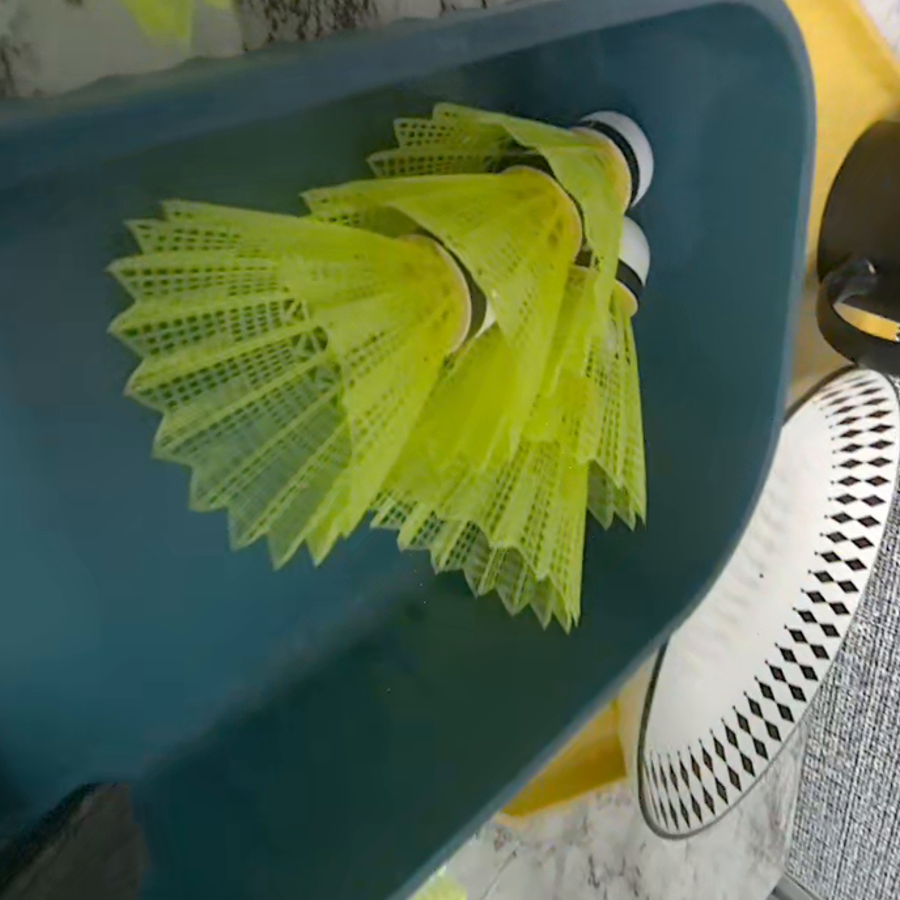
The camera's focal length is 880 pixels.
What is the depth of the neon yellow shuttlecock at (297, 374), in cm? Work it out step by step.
True size ≈ 6.2 cm
Endpoints: (111, 271), (410, 436)
Size in pixels = √((410 - 111)² + (436 - 271)²) = 342 px
Depth = focal length · true size / size in pixels = 880 · 6.2 / 342 = 16.0 cm
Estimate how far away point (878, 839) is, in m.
0.645
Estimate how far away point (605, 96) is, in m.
0.226
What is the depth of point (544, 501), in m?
0.205
